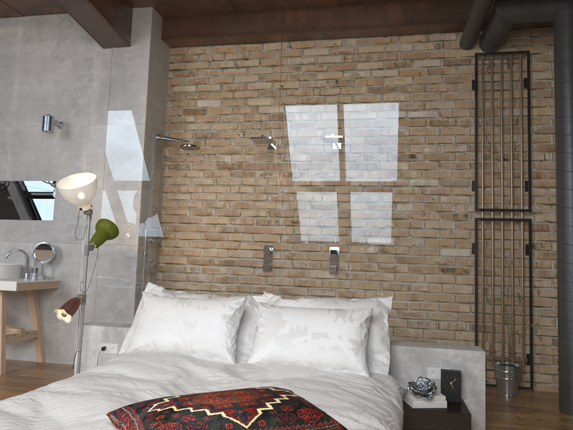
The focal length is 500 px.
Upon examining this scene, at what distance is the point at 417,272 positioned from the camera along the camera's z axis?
3398 mm

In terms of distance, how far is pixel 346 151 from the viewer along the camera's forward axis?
3.57 metres

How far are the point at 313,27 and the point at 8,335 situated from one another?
356 centimetres

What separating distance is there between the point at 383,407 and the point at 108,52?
13.4 ft

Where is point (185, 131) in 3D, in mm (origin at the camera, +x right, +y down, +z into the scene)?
(-781, -642, 3836)

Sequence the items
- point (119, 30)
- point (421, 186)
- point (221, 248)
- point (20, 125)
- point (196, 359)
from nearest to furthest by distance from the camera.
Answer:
point (196, 359) → point (421, 186) → point (221, 248) → point (119, 30) → point (20, 125)

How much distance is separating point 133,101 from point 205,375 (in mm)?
2328

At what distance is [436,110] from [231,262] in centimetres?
183

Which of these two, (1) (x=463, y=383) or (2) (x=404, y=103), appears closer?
(1) (x=463, y=383)

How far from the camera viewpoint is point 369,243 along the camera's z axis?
3.48 metres

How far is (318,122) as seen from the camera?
11.9 ft

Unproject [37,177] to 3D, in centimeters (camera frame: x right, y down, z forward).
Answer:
(-240, -36, 478)

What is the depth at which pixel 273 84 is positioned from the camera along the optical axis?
3.73 m

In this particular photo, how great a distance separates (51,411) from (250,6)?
10.1ft

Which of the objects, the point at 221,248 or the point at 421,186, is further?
the point at 221,248

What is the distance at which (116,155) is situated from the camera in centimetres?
393

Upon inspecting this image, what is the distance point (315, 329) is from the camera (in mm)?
2923

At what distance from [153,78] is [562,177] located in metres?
3.20

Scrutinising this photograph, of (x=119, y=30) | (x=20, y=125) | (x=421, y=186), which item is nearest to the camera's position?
(x=421, y=186)

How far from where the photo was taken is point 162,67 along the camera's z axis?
3926 mm

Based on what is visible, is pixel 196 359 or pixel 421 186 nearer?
pixel 196 359

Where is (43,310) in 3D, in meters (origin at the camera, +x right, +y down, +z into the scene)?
(-2.27, 0.89, 4.63)

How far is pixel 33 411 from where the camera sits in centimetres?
197
